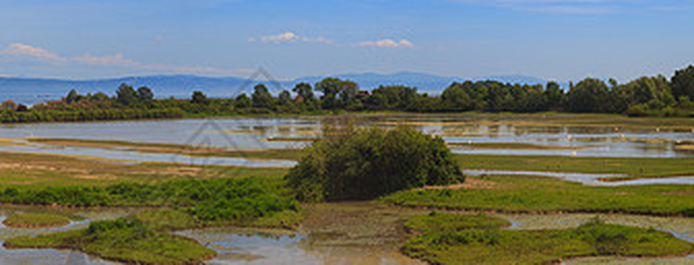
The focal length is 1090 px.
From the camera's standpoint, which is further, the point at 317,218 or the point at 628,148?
the point at 628,148

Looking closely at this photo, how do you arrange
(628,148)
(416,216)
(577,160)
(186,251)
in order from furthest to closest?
1. (628,148)
2. (577,160)
3. (416,216)
4. (186,251)

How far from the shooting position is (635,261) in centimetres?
2733

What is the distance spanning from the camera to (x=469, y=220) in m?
33.1

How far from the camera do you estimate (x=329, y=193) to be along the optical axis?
40.0m

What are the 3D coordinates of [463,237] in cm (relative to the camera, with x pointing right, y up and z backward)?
(297, -272, -2890)

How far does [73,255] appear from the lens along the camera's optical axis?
27123mm

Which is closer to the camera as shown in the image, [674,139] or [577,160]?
[577,160]

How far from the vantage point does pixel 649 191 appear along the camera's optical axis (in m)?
40.9

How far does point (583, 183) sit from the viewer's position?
4568cm

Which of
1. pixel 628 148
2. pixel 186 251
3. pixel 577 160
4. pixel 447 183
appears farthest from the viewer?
pixel 628 148

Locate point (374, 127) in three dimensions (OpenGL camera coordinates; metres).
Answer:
(1.01, 0.19, -42.63)

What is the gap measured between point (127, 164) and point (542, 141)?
33655mm

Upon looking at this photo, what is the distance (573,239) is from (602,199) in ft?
29.4

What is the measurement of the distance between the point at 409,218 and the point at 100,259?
11.4 m

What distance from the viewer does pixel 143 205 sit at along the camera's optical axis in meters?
37.5

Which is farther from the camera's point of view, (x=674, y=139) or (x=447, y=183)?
(x=674, y=139)

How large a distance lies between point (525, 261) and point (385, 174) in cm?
1399

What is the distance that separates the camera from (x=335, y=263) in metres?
27.2

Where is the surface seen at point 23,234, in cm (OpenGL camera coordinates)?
(-924, -292, -3023)

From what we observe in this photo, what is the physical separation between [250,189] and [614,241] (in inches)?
573

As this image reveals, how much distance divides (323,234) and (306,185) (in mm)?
7759

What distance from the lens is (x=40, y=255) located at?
88.6 feet
